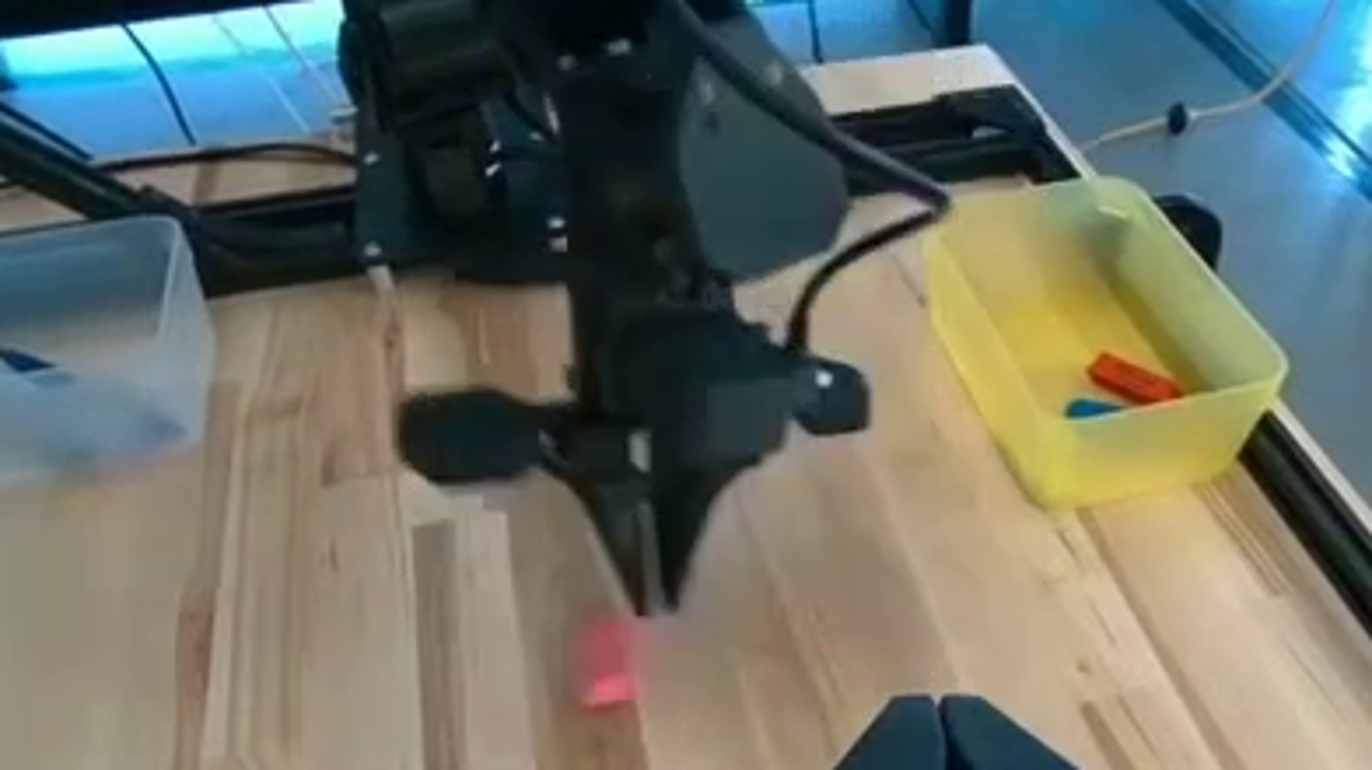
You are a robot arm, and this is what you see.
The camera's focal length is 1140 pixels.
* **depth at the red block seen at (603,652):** 50 cm
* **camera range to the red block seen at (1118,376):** 62 cm
